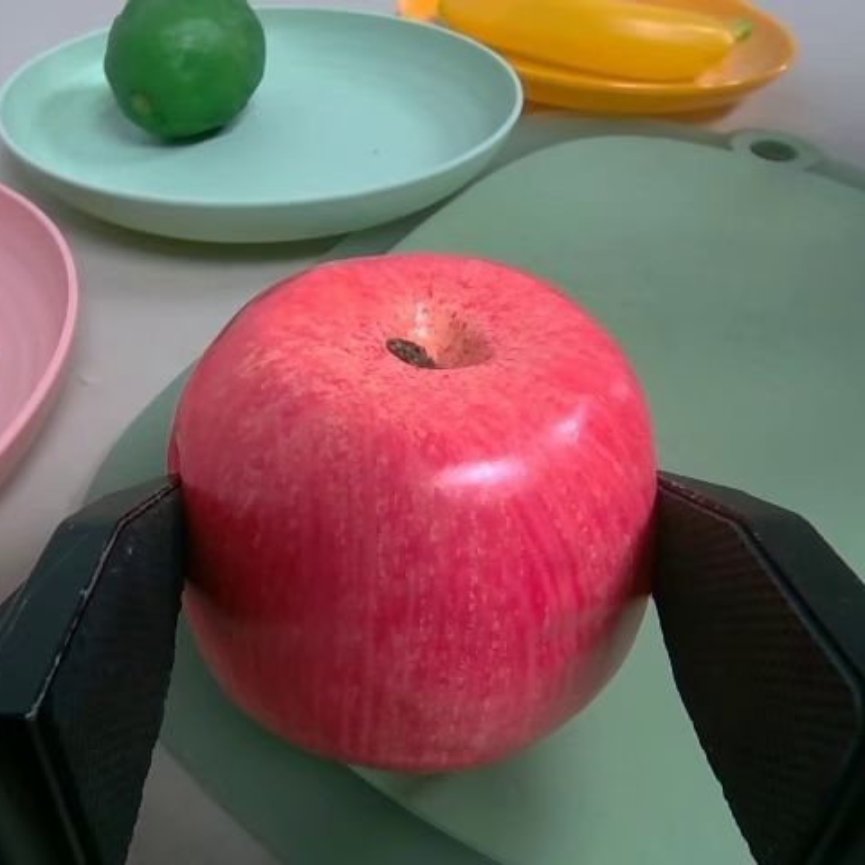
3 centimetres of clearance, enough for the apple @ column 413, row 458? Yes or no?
No
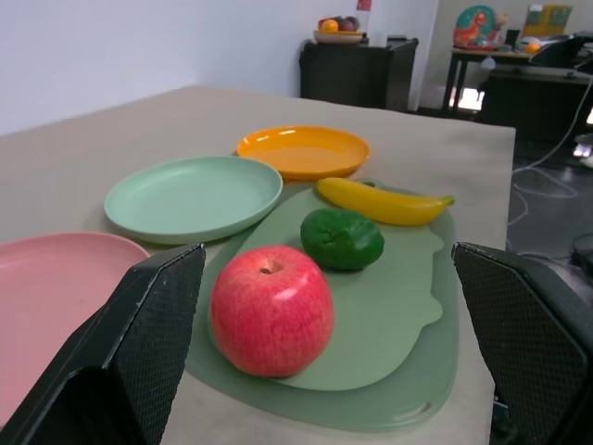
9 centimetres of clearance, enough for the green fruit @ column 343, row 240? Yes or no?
Yes
